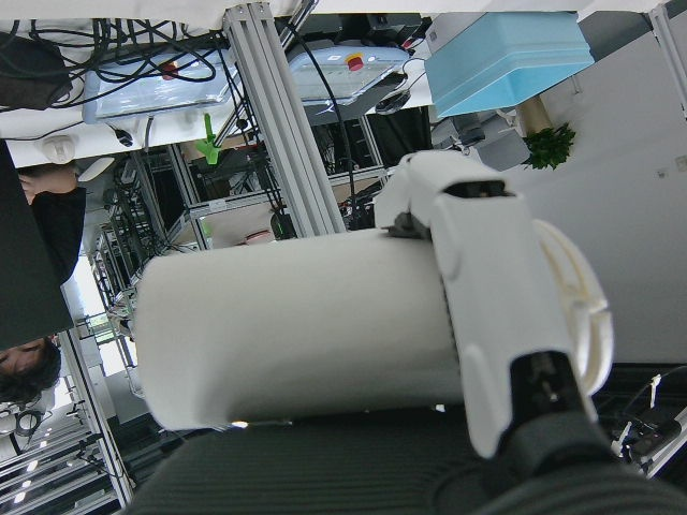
<question>How far does pixel x=530, y=327 lie from the point of view of this shot in inches? Reply in plain English.</question>
<answer>3.6 inches.</answer>
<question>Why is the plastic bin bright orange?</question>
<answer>It isn't; the bin is light blue.</answer>
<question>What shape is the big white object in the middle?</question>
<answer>Roughly cylindrical</answer>
<question>I need to know if the spot @ x=300, y=322 is closer than 2.9 inches to the camera.</question>
<answer>no</answer>
<question>Please give distance of the spot @ x=300, y=322 from pixel x=210, y=85. [inches] Reply in plain English.</question>
<answer>I'd say 36.7 inches.</answer>
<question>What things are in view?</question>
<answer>A large white object held by a gripper, metal frames, black cables, a light blue bin, clear boxes with red buttons, a green clamp, a plant and people at the left edge.</answer>
<question>Is the distance from the camera to pixel x=522, y=25 greater than the distance to pixel x=349, y=16?</question>
<answer>yes</answer>
